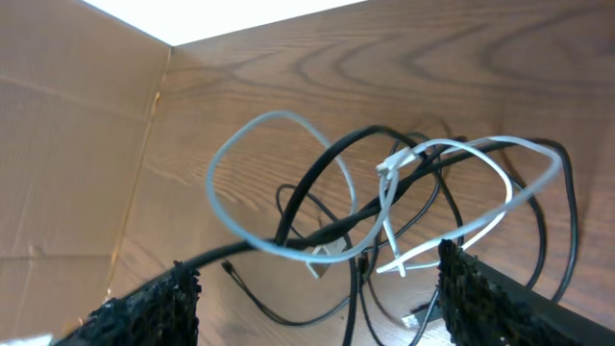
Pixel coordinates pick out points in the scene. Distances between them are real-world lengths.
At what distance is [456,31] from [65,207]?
0.906 m

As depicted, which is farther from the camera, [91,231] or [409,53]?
[91,231]

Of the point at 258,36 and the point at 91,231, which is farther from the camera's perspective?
the point at 91,231

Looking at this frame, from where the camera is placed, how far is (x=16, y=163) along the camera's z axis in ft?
2.257

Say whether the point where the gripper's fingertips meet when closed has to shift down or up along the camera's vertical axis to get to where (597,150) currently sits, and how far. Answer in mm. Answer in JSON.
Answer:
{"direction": "up", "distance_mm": 53}

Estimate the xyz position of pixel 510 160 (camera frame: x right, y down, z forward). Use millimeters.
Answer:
(207, -11, 311)

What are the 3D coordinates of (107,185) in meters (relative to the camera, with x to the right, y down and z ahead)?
(-0.525, 0.038, 0.823)

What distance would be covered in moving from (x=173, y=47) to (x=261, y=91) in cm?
45.8

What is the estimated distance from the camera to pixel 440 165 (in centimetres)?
34.6

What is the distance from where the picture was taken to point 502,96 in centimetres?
32.6

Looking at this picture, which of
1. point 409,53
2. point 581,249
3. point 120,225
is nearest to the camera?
point 581,249

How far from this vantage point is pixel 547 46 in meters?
0.309

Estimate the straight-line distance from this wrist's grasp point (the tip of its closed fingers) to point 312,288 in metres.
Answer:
0.361

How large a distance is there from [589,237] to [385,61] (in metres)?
0.293

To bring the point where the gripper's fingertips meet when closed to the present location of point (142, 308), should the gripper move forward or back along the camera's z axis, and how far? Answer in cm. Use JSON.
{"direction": "back", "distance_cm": 2.8}

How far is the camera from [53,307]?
0.782 meters

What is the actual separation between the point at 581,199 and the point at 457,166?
4.22 inches

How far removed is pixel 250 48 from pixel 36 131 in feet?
1.733

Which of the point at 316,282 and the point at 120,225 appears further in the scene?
the point at 120,225

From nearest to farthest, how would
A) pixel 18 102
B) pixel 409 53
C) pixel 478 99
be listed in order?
pixel 478 99 < pixel 409 53 < pixel 18 102

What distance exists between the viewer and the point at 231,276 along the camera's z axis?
0.541m

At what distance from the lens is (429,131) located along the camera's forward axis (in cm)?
37.0

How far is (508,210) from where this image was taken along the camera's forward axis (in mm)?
304

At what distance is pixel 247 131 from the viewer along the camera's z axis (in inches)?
22.51

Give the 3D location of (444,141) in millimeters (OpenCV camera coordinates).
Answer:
(157, -33, 348)

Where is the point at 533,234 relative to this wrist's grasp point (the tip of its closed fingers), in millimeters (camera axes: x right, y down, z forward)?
(214, 24, 194)

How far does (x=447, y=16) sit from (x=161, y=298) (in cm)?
43.2
